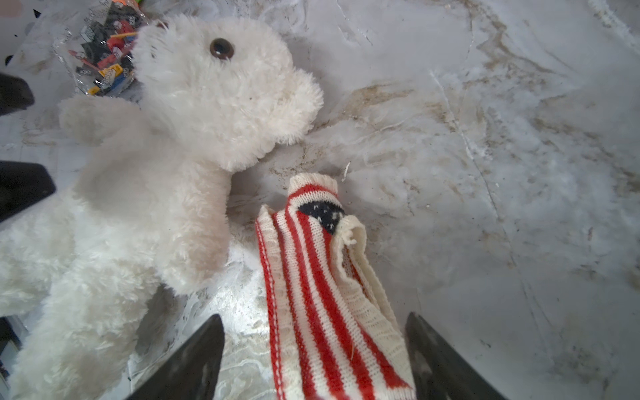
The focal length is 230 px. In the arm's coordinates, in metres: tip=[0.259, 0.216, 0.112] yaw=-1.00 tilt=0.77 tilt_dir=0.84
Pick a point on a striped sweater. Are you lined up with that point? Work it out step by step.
Striped sweater: at (338, 352)
Going straight down, the gripper lands at: (334, 304)
Error right in the image ≈ 0.003 m
Error up in the image ≈ -0.025 m
Image right, in the arm's axes = (cos(yaw), sin(yaw)) = (cos(-1.00), sin(-1.00)) = (0.540, -0.841)
Image up, in the arm's axes = (-sin(yaw), cos(yaw)) = (0.841, 0.540)
Move = error right × image right + error up × image up = 0.003 × (0.540, -0.841) + (-0.025) × (0.841, 0.540) = (-0.019, -0.016) m
New position = tip + move = (0.259, 0.216) + (-0.019, -0.016) = (0.240, 0.200) m
Length of the move = √((-0.019)² + (-0.016)²) = 0.025 m
Lined up (within 0.02 m)? 0.025 ≥ 0.02, so no
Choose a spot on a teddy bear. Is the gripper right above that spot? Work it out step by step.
Teddy bear: at (130, 232)
Going straight down, the gripper lands at: (334, 304)
Error right in the image ≈ -0.141 m
Error up in the image ≈ 0.044 m
Image right, in the arm's axes = (cos(yaw), sin(yaw)) = (cos(-1.00), sin(-1.00)) = (0.540, -0.841)
Image up, in the arm's axes = (-sin(yaw), cos(yaw)) = (0.841, 0.540)
Move = error right × image right + error up × image up = -0.141 × (0.540, -0.841) + 0.044 × (0.841, 0.540) = (-0.039, 0.142) m
New position = tip + move = (0.259, 0.216) + (-0.039, 0.142) = (0.220, 0.358) m
Length of the move = √((-0.039)² + 0.142²) = 0.147 m
Lined up (within 0.02 m)? 0.147 ≥ 0.02, so no
